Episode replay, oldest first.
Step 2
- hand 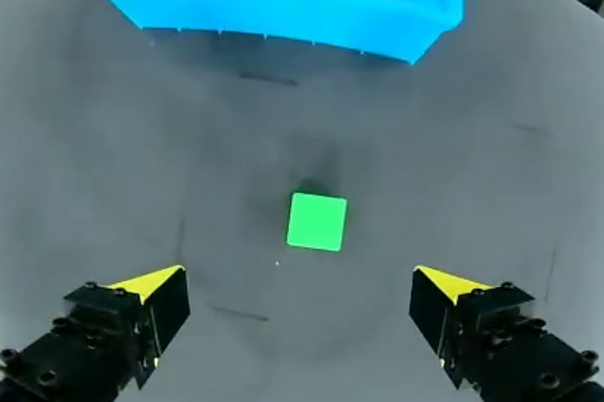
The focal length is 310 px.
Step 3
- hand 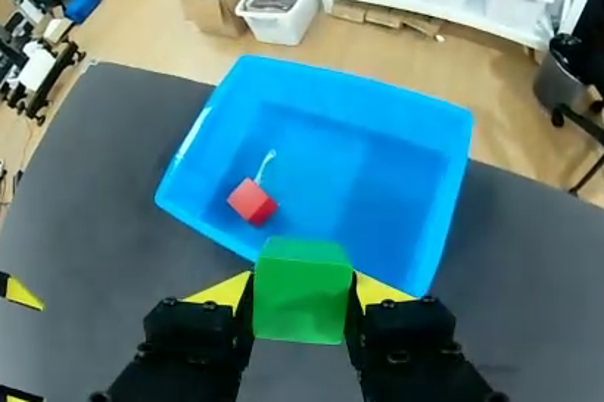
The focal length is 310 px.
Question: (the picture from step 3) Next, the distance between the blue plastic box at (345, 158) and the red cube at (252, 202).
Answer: 98 millimetres

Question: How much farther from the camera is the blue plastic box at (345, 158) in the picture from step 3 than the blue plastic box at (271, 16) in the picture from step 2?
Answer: 124 millimetres

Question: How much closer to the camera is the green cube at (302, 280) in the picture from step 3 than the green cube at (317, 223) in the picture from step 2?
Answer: 63 millimetres

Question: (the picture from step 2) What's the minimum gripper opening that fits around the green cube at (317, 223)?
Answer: 29 millimetres

